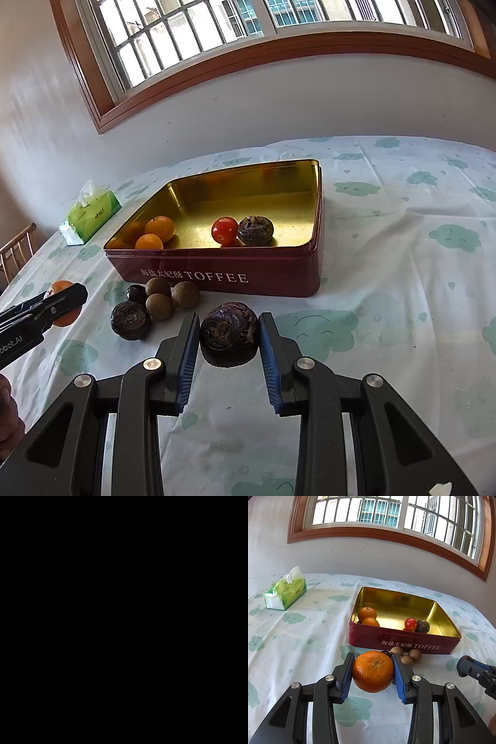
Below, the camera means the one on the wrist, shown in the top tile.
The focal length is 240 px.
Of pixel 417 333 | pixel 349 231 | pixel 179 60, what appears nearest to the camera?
pixel 417 333

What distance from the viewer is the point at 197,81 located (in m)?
0.57

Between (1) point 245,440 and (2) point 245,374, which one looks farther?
(2) point 245,374

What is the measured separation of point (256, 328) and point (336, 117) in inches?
25.21

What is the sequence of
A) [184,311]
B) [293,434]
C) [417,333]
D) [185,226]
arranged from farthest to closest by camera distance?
[185,226]
[184,311]
[417,333]
[293,434]

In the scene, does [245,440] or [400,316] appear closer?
[245,440]

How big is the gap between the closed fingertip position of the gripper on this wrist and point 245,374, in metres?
0.05

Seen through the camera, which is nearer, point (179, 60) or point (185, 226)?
point (185, 226)

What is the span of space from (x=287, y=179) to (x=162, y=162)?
67.3 cm

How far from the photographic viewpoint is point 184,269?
0.673 ft

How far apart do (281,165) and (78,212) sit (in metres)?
0.41

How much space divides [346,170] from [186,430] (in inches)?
15.48

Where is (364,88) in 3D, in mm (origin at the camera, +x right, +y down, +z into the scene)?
(319, -425, 460)

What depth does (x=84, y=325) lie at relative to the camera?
21.3 cm

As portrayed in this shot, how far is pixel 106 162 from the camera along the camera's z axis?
0.88 metres

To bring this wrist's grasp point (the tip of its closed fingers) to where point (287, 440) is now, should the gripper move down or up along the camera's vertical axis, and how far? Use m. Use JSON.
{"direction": "down", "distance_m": 0.068}

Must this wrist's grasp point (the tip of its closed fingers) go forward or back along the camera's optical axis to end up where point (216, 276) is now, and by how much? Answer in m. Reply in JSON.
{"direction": "forward", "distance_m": 0.070}

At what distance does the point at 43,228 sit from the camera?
5.143ft

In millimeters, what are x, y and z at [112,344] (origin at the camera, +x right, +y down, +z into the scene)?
(-130, 93, 186)

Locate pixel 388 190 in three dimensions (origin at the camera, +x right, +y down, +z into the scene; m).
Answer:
(0.191, -0.078, 0.271)

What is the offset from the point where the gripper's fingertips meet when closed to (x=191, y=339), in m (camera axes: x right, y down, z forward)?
(-0.015, -0.004, -0.033)

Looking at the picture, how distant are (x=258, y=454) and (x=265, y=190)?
307 mm

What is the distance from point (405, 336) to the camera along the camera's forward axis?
12.9cm

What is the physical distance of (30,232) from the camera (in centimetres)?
79.0

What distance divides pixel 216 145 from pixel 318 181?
0.58 meters

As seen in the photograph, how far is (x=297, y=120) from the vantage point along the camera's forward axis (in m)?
0.59

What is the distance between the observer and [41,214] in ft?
4.63
